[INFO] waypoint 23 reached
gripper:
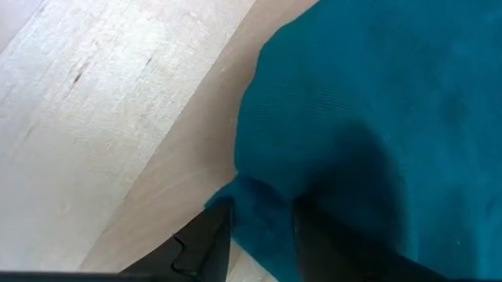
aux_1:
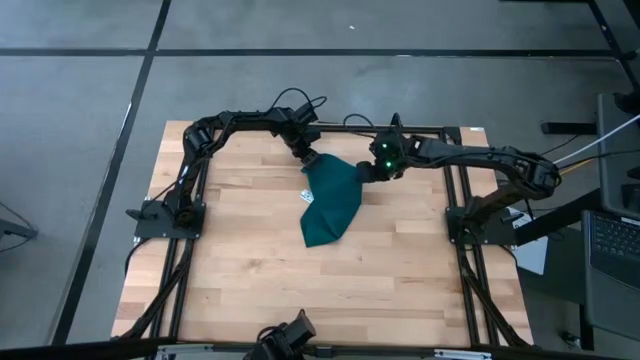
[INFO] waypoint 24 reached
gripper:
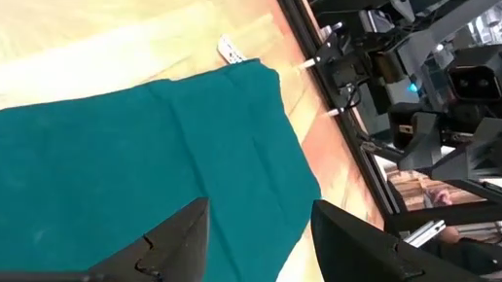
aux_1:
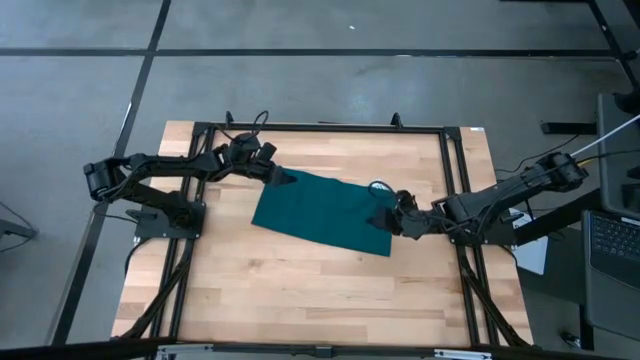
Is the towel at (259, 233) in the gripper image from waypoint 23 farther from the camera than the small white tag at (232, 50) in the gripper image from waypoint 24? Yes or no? No
